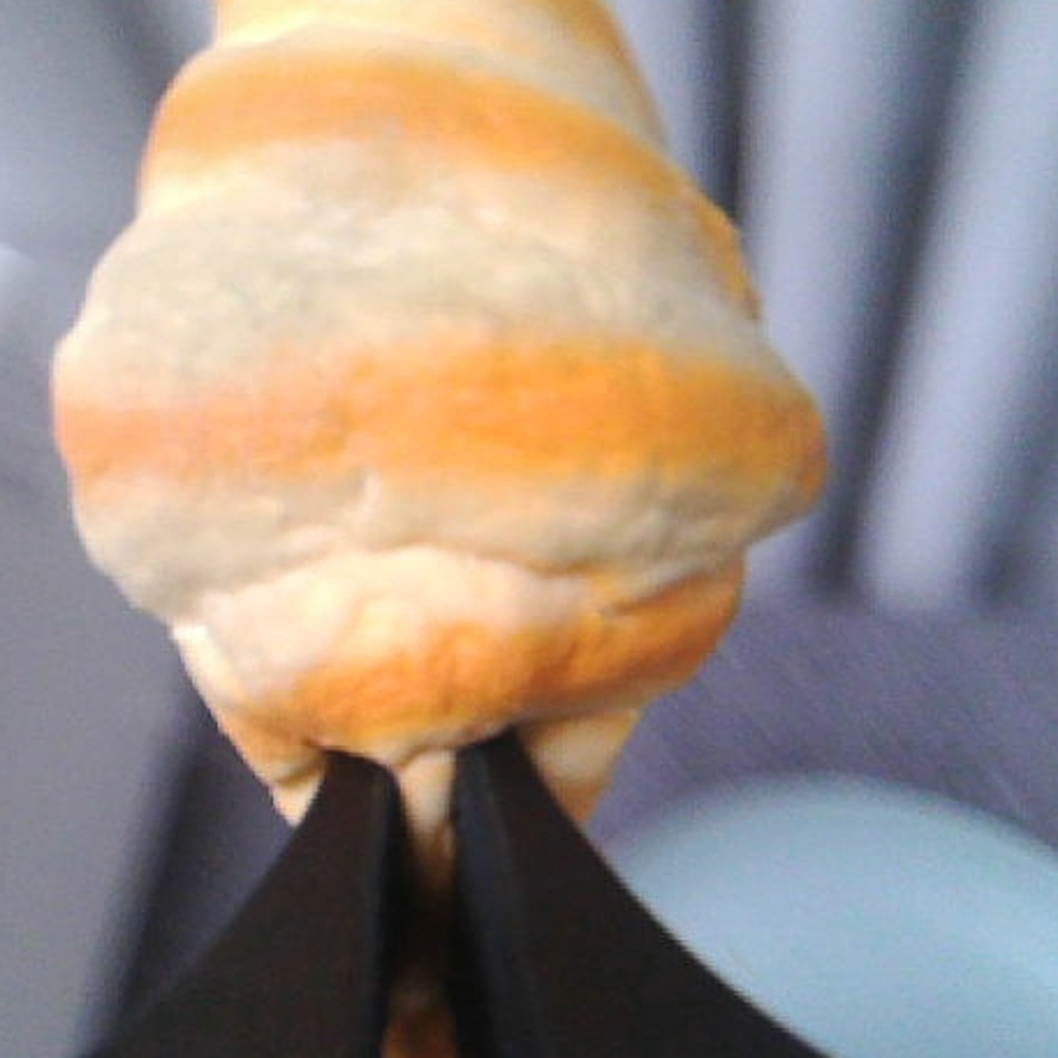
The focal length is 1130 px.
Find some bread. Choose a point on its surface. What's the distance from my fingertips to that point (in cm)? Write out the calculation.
Where the fingertips would meet: pixel (434, 806), depth ~ 11.7 cm
Bread: pixel (431, 408), depth ~ 9.1 cm
Forward = object depth - fingertip depth = 9.1 - 11.7 = -2.6 cm
Right of the fingertips ~ 0.0 cm
Down from the fingertips ~ -3.9 cm
Total distance = sqrt(forward**2 + right**2 + down**2) = sqrt((-2.6)**2 + 0.0**2 + (-3.9)**2) = 4.7 cm
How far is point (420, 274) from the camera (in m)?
0.094
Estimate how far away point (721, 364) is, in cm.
9.5
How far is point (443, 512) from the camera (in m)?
0.093
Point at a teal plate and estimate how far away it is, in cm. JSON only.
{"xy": [908, 943], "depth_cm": 34.3}
